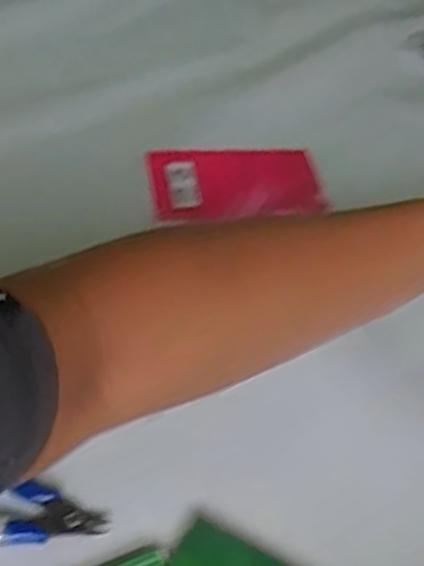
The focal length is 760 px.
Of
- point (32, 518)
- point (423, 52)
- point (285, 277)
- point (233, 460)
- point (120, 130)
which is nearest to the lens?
point (285, 277)

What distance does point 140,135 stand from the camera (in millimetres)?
655

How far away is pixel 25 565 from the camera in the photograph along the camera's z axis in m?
0.363

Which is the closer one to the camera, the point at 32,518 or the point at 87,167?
the point at 32,518

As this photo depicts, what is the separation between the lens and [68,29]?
2.406 ft

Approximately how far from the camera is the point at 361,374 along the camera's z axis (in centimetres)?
46.5

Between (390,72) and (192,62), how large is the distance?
0.182m

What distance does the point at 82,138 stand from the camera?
649 mm

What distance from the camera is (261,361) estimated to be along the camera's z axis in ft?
1.169

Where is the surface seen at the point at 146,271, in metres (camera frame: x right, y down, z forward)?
(-0.026, -0.004, 0.302)

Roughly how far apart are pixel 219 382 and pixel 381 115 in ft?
1.407

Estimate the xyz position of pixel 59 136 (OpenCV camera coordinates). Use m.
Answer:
(-0.128, -0.120, 0.646)

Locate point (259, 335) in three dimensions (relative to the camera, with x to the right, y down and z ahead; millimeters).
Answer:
(21, 23, 334)

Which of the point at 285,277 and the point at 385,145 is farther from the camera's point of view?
the point at 385,145

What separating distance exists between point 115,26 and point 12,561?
0.544 metres

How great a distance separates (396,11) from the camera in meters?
0.849

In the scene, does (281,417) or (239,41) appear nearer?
(281,417)

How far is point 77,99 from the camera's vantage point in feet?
2.180

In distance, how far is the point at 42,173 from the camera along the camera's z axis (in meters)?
0.653

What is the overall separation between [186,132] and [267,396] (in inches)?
12.11

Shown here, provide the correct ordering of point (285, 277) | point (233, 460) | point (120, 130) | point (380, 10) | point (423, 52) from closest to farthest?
point (285, 277)
point (233, 460)
point (120, 130)
point (423, 52)
point (380, 10)

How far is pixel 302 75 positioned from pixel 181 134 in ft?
0.493

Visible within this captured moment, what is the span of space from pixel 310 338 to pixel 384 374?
124mm
